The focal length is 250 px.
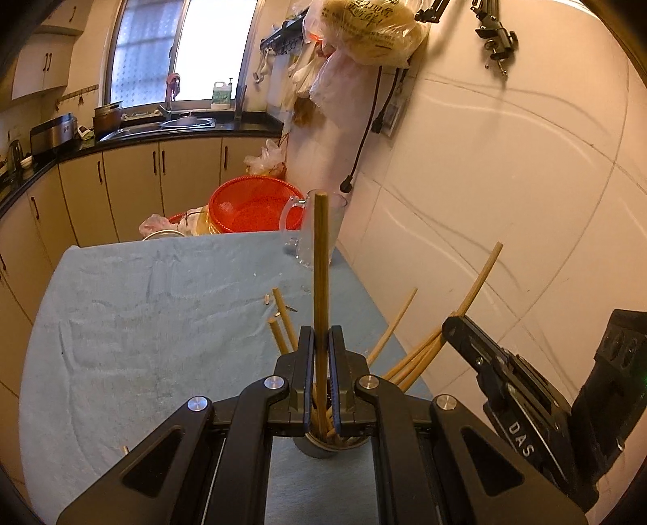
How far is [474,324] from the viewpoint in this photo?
0.145 meters

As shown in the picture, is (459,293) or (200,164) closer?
(459,293)

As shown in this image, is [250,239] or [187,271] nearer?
[187,271]

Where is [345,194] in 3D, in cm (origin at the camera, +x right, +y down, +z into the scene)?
(7.7, -23.6, 75.7)

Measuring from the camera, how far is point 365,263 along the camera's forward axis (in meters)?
0.701

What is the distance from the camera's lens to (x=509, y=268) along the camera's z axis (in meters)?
0.319

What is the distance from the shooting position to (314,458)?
245 millimetres

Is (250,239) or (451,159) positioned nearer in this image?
(451,159)

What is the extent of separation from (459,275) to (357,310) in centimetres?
20.9

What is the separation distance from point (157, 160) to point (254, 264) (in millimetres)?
1129

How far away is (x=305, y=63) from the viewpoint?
2.390ft

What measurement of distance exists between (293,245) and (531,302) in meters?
0.502

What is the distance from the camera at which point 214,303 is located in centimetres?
39.6

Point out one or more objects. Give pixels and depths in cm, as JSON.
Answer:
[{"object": "dark utensil cup", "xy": [316, 446], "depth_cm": 20.1}, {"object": "tiled wall", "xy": [505, 182], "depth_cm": 30.1}, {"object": "blue-grey cloth", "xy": [141, 323], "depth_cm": 32.1}, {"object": "wooden chopstick", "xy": [320, 258], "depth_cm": 9.8}, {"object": "red basket", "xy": [250, 205], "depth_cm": 94.0}]

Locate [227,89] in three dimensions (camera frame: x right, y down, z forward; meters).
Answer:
(-0.682, -1.318, 1.368)

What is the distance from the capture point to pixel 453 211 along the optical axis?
41.4 centimetres

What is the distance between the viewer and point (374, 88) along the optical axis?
20.17 inches

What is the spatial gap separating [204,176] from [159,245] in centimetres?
97.9
